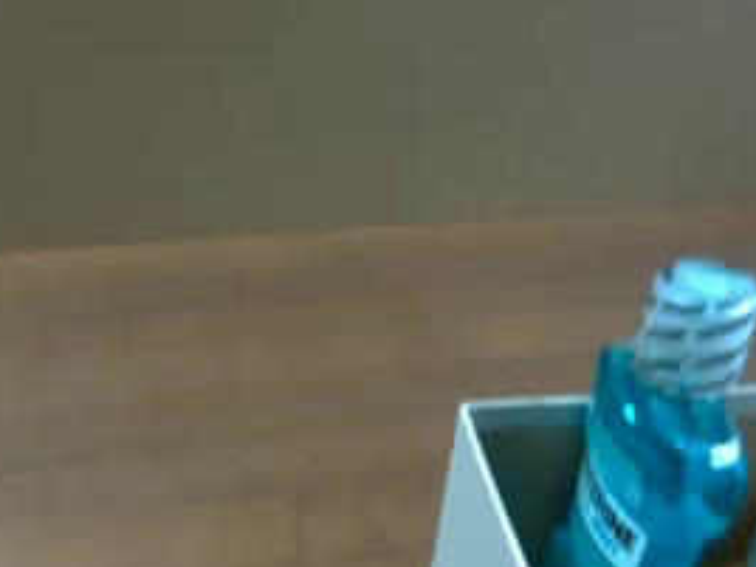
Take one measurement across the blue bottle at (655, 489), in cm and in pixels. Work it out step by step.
True size ≈ 5.6 cm
Edges: (583, 471), (738, 511)
Size in the image = √((738 - 583)² + (511 - 471)²) = 160 px
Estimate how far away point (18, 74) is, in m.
0.576
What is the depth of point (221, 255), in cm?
64.9
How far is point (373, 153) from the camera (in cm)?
64.6
